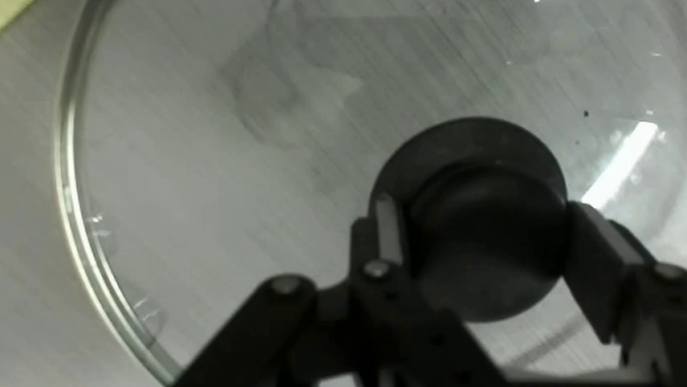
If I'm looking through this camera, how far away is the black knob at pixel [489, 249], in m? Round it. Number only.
0.15
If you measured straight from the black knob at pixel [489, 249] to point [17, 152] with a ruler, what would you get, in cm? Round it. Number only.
21
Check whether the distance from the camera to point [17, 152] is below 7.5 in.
nope
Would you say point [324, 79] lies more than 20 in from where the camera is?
nope
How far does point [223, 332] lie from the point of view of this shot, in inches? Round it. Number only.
4
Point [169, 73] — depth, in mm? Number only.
244
